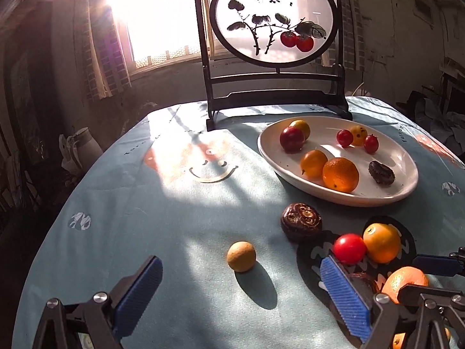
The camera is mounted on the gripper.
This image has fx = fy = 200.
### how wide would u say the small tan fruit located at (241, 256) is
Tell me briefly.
Width-wise, the small tan fruit located at (241, 256) comes in at 2.6 centimetres.

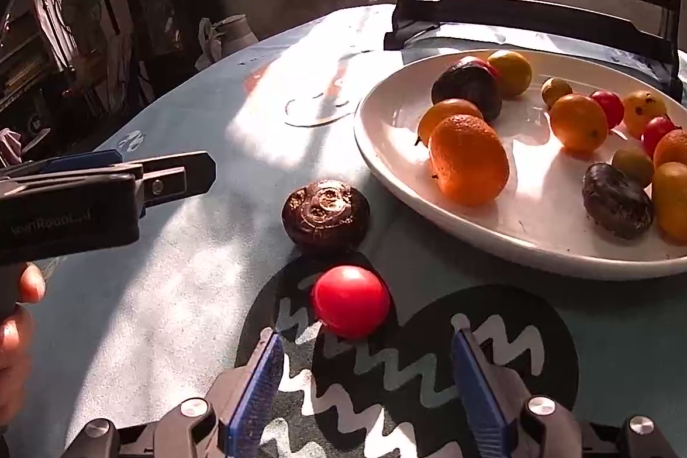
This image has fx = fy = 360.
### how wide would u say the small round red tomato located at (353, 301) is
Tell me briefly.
Width-wise, the small round red tomato located at (353, 301) comes in at 3.2 centimetres.

